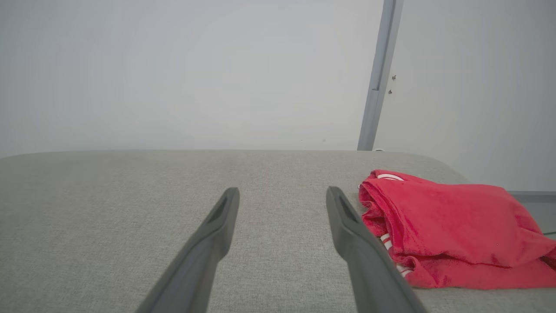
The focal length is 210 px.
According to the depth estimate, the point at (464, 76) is 60.3 centimeters from the camera.
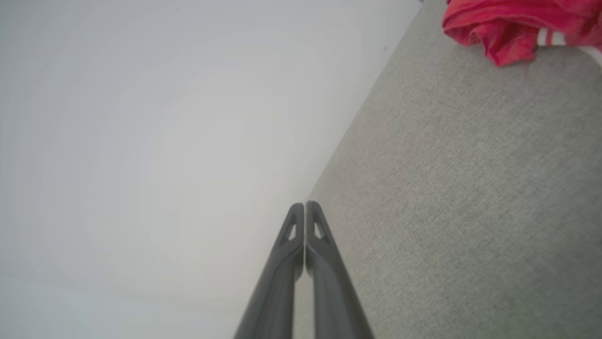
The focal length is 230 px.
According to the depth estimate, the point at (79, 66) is 41.4 centimeters from the camera.
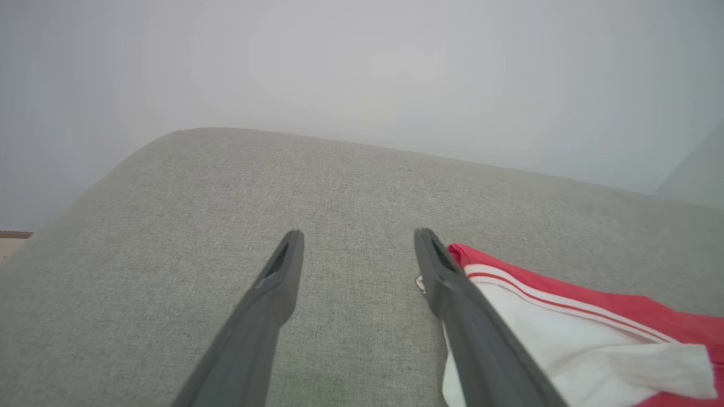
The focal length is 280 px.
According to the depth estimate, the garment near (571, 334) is 18.4 centimeters from the camera.
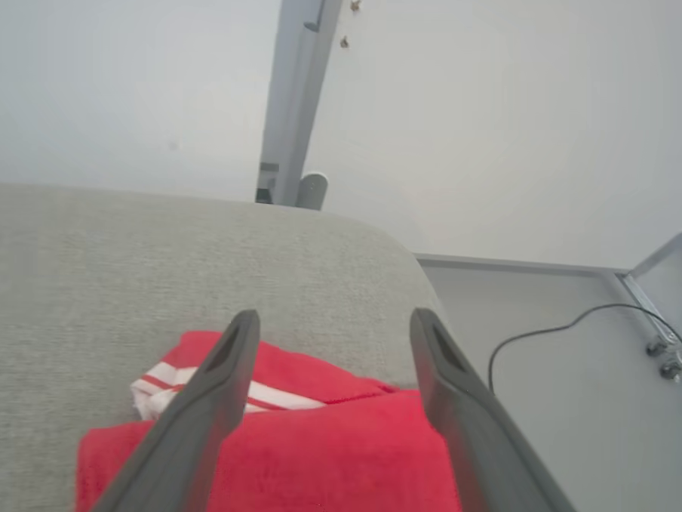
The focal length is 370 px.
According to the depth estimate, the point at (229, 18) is 36.9 centimeters from the camera.
